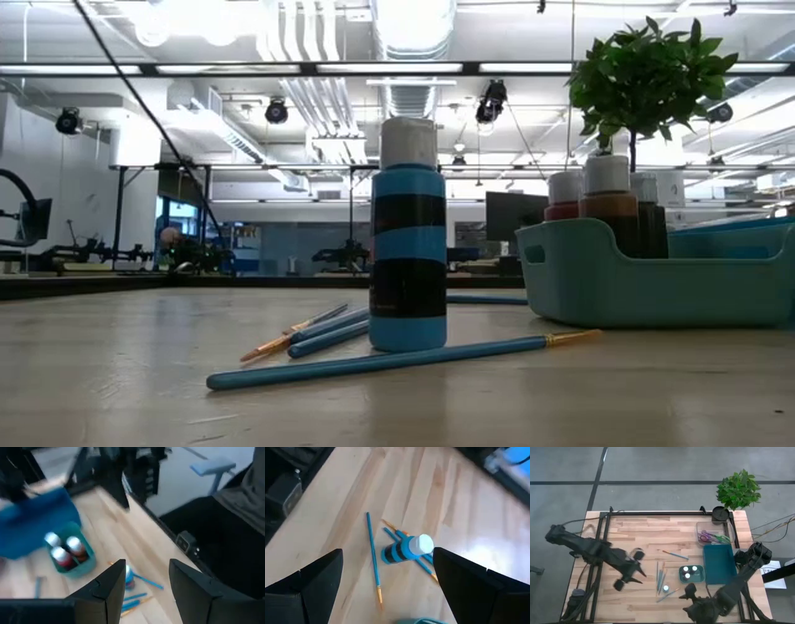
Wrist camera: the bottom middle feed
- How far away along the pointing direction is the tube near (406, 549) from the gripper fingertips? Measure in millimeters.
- 120 millimeters
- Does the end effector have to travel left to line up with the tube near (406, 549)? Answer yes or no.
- no
